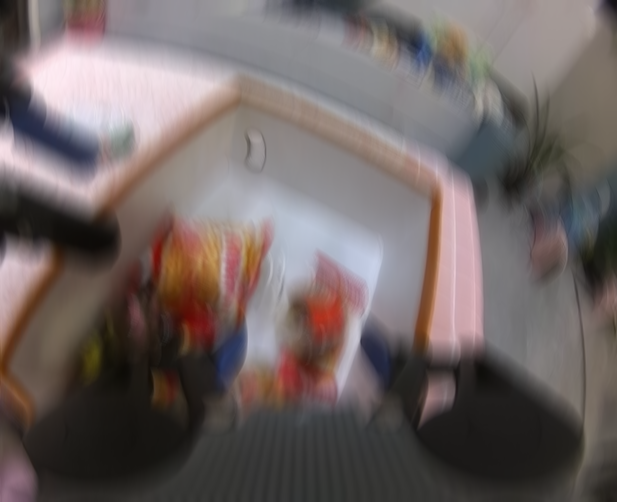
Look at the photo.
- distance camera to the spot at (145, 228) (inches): 8.0
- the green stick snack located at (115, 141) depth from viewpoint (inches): 10.5
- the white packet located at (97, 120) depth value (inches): 11.2
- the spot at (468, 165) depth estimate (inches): 44.0
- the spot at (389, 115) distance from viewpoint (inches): 49.5
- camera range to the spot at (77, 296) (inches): 5.5
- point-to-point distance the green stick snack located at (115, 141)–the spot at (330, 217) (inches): 10.7
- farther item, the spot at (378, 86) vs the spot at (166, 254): spot at (378, 86)
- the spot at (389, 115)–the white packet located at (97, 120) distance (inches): 51.5
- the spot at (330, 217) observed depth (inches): 12.4
